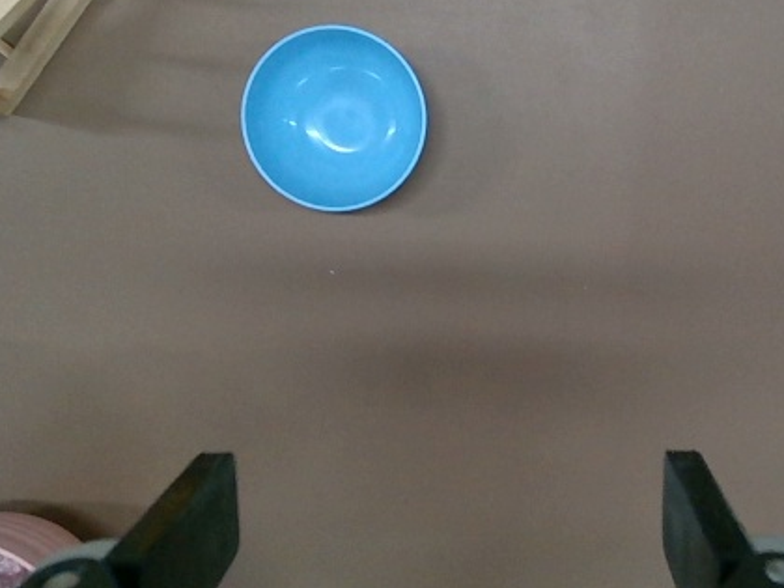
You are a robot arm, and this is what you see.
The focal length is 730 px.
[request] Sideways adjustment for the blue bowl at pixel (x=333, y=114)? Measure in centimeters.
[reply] 11.9 centimeters left
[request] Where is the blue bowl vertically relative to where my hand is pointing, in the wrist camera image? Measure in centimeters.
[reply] 8.8 centimeters up
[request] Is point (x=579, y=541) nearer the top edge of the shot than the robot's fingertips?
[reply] no
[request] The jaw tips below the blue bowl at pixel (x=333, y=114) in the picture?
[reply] yes
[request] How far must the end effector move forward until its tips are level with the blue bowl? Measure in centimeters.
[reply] 40.6 centimeters
